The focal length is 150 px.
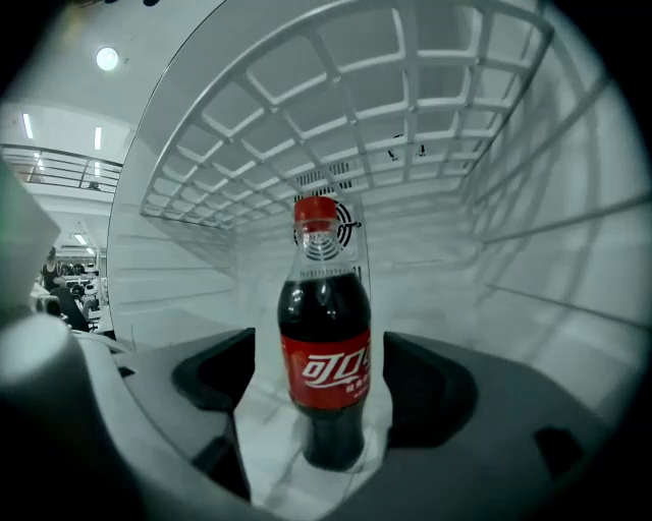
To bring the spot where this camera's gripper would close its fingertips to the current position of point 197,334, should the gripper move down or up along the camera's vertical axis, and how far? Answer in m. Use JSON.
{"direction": "down", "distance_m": 0.060}

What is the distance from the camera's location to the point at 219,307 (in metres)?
0.23

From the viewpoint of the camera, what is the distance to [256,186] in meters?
0.14

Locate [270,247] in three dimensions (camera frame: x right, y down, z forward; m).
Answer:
(-0.079, -0.019, 0.238)

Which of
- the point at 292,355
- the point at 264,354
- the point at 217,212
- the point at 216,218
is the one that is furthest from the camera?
the point at 264,354

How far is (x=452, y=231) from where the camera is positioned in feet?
0.45

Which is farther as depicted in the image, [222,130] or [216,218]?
[216,218]

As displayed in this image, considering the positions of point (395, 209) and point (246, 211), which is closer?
point (395, 209)

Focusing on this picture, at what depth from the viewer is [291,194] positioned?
6.36 inches

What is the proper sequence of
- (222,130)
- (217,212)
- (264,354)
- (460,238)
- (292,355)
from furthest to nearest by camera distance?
(264,354), (217,212), (460,238), (292,355), (222,130)

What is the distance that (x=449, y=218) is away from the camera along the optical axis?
13.9 cm

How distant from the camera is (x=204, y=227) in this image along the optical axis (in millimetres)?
211

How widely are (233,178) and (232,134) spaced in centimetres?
4.9

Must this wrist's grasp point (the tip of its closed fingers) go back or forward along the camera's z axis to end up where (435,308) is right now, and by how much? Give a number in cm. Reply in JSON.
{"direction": "forward", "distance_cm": 3.8}

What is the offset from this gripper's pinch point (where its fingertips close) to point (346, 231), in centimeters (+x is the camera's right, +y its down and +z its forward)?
(3.9, -8.7, 7.3)

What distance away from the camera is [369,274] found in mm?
178

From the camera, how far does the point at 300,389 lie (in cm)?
9.1

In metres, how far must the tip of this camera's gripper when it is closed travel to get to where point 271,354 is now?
0.19

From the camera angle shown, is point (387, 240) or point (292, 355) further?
point (387, 240)

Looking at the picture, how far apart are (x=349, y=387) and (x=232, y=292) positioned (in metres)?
0.25

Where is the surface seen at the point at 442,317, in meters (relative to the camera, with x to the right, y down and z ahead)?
(0.137, 0.065, 0.140)

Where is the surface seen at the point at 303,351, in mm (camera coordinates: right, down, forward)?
(-9, 51, 78)

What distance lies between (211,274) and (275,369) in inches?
7.75

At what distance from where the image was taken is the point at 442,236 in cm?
14.3

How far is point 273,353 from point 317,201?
0.25 metres

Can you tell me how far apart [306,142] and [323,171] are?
0.122 feet

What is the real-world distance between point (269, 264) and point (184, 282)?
13.1cm
